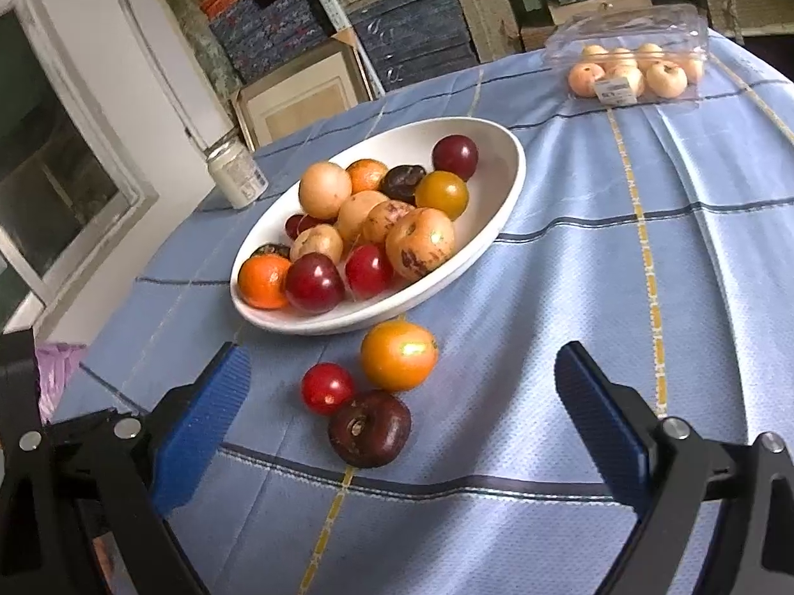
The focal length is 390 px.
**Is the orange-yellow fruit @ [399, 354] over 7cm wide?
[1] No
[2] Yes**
1

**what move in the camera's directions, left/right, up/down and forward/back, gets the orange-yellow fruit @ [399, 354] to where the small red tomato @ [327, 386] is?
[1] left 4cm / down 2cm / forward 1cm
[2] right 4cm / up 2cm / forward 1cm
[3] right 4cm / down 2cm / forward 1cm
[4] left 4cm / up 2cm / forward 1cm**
1

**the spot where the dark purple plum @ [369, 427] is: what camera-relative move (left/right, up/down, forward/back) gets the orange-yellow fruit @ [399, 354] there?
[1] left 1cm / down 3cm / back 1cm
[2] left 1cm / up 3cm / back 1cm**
1

